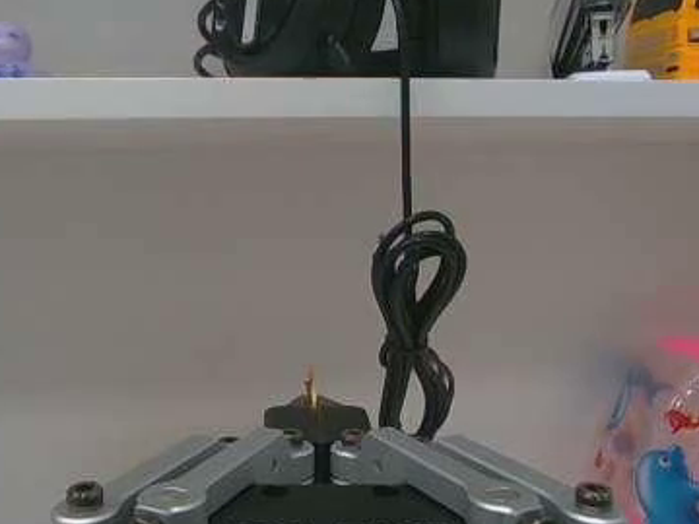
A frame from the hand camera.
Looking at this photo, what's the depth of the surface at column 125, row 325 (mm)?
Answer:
I'd estimate 566 mm.
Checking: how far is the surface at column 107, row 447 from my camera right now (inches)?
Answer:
Roughly 22.5 in.
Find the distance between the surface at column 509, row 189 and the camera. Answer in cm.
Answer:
It's about 62.8 cm away.
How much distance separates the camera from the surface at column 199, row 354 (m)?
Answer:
Estimated at 0.581 m.
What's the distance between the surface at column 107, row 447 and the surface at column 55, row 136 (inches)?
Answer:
10.6 in or so.
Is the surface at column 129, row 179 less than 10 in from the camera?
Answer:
no
